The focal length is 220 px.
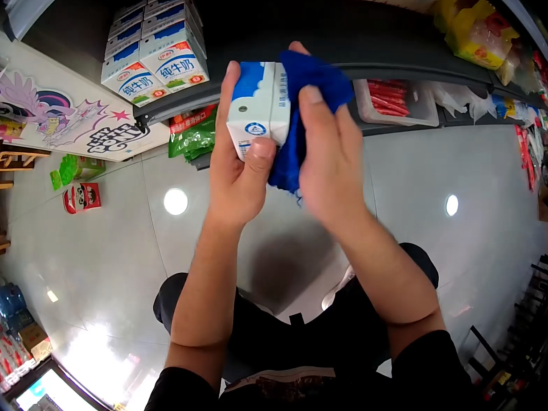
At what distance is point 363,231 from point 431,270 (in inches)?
11.75

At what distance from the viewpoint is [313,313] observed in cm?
71.7

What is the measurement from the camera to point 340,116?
13.7 cm

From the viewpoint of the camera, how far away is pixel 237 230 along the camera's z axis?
23.6 cm

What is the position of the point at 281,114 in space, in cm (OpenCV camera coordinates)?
(0.5, -5.9, 13.0)

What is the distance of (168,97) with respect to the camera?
285 mm

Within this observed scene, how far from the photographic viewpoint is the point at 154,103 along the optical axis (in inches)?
11.20

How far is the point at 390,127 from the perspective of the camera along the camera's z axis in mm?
526

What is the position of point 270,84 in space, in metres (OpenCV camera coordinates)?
(-0.002, -0.085, 0.135)

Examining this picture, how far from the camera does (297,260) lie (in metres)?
0.716

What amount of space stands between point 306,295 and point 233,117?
715 millimetres

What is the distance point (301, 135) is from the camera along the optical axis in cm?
13.7

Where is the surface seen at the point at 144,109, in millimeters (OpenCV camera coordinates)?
(-215, -160, 284)

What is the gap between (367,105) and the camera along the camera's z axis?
0.451m

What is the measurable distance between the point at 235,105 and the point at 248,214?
0.100 metres

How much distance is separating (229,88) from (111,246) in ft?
2.892
